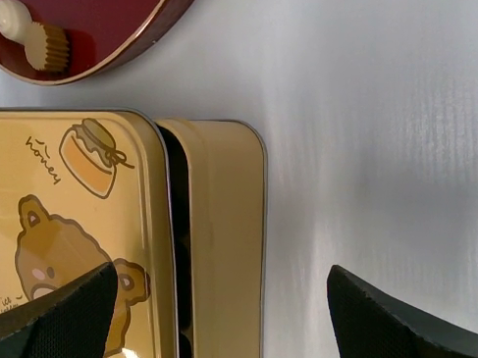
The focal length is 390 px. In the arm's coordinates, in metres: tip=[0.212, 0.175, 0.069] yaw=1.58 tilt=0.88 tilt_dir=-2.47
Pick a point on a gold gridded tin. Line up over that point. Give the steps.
Gold gridded tin: pixel (40, 196)
Spot straight below the gripper: (287, 247)
Gap right in the picture ~ -0.081 m
Gap up in the picture ~ 0.027 m
Picture right, in the arm's axes = (cos(yaw), sin(yaw)) = (cos(1.58), sin(1.58)) = (-0.009, 1.000)
Picture up, in the arm's axes = (-sin(yaw), cos(yaw)) = (-1.000, -0.009)
Move = gap right * picture right + gap up * picture up = -0.081 * (-0.009, 1.000) + 0.027 * (-1.000, -0.009) = (-0.026, -0.081) m
Goal = tip + move = (0.212, 0.175) + (-0.026, -0.081) = (0.186, 0.094) m
Length of the move = sqrt((-0.026)**2 + (-0.081)**2) = 0.085 m
Lined up to begin with (within 0.02 m)? 0.085 >= 0.02, so no
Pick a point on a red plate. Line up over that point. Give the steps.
Red plate: pixel (110, 28)
Spot straight below the gripper: (287, 247)
Gap right in the picture ~ -0.118 m
Gap up in the picture ~ 0.117 m
Picture right, in the arm's axes = (cos(yaw), sin(yaw)) = (cos(1.58), sin(1.58)) = (-0.009, 1.000)
Picture up, in the arm's axes = (-sin(yaw), cos(yaw)) = (-1.000, -0.009)
Move = gap right * picture right + gap up * picture up = -0.118 * (-0.009, 1.000) + 0.117 * (-1.000, -0.009) = (-0.116, -0.119) m
Goal = tip + move = (0.212, 0.175) + (-0.116, -0.119) = (0.096, 0.056) m
Length of the move = sqrt((-0.116)**2 + (-0.119)**2) = 0.166 m
Lined up to begin with (within 0.02 m)? 0.166 >= 0.02, so no
